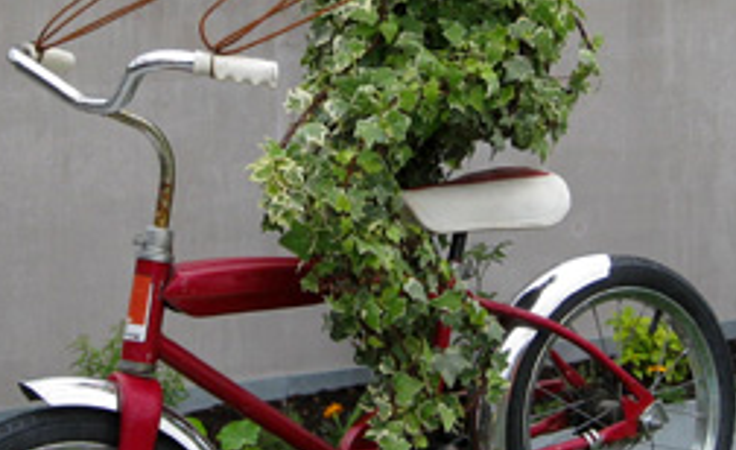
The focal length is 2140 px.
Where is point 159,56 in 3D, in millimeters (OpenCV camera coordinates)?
(-339, -272, 3451)

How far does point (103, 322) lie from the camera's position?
6.43m

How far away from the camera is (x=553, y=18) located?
12.5 feet

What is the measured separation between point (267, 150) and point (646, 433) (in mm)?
1130

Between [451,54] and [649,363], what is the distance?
1314 millimetres

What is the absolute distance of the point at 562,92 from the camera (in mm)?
3865

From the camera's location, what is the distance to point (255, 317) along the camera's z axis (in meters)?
6.66

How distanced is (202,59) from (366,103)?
0.32 meters

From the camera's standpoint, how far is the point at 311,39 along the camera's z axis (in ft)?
12.5

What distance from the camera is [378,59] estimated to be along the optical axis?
147 inches

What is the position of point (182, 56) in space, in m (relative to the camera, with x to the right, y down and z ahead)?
(-0.30, -0.27, 3.45)

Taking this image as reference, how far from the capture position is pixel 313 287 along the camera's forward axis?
3657mm

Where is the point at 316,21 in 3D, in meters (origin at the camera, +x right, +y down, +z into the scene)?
(-0.09, -0.36, 3.76)

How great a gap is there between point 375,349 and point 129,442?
1.82ft

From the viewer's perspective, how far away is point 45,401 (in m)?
3.39

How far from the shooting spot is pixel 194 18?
21.3 ft

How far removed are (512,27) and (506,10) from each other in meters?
0.05
